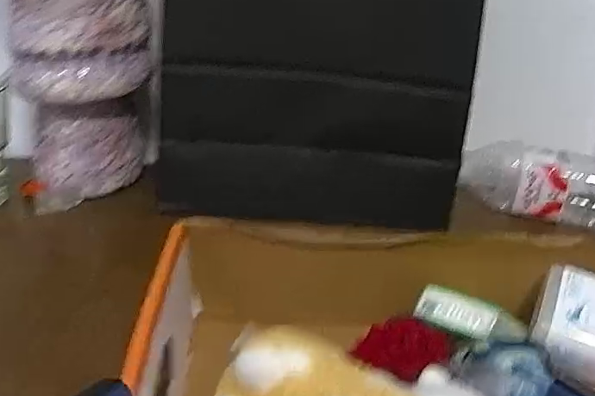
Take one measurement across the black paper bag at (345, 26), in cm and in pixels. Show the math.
Actual size ≈ 25.4 cm
Edges: (162, 9), (480, 40)
Apparent size = √((480 − 162)² + (40 − 9)²) = 320 px
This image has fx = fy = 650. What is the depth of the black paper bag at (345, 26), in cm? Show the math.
Distance from the camera = focal length × actual size ÷ apparent size = 650 × 25.4 ÷ 320 = 51.6 cm
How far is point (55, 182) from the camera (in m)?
0.552
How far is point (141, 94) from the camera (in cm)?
58.0
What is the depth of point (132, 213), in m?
0.549
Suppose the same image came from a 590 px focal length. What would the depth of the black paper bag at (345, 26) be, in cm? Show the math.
Distance from the camera = focal length × actual size ÷ apparent size = 590 × 25.4 ÷ 320 = 46.8 cm
